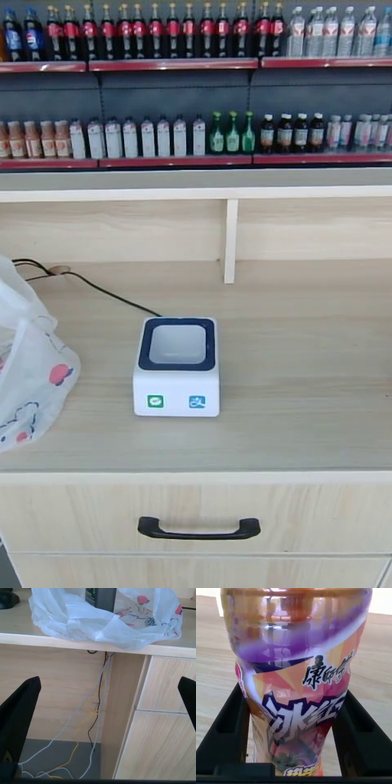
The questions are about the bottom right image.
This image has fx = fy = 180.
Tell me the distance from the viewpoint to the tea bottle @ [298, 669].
7 centimetres
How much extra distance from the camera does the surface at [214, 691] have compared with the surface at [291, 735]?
16 centimetres
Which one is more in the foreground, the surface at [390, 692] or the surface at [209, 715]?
the surface at [209, 715]
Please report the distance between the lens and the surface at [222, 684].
27 centimetres
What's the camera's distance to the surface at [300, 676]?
7 centimetres
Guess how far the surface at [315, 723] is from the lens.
9 centimetres
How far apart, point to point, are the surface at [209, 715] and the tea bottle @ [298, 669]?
20 centimetres
